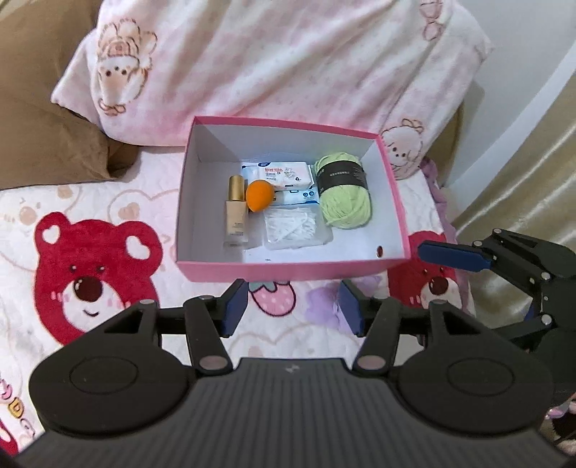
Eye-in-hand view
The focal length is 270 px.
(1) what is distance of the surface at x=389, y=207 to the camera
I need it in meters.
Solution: Depth: 0.366 meters.
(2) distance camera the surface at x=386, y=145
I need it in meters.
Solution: 0.427 meters or so.
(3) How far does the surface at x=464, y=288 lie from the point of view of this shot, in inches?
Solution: 16.9 inches.
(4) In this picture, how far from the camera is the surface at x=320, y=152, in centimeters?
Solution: 41.6 centimeters from the camera.
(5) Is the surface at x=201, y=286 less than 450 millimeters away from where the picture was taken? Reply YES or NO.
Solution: YES
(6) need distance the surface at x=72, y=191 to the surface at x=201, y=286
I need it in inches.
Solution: 10.7 inches
